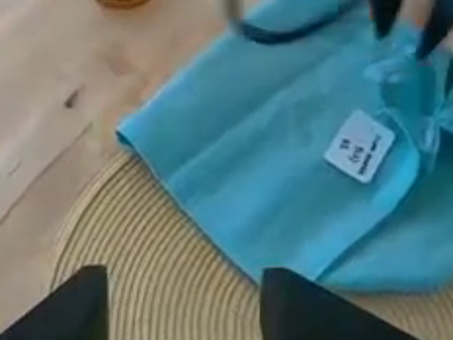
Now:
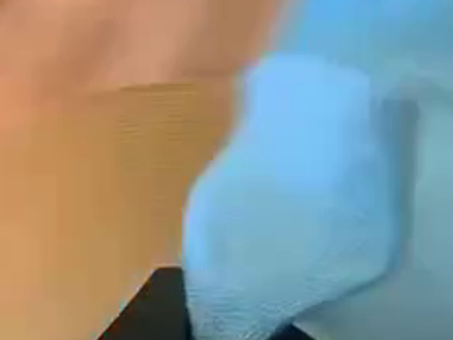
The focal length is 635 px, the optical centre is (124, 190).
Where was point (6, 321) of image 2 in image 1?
hidden
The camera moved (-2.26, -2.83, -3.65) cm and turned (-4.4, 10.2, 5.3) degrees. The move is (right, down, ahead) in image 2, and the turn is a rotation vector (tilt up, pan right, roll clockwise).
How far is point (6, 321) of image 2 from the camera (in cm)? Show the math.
In image 1: hidden, so can't triangulate
Depth ≈ 43.1 cm
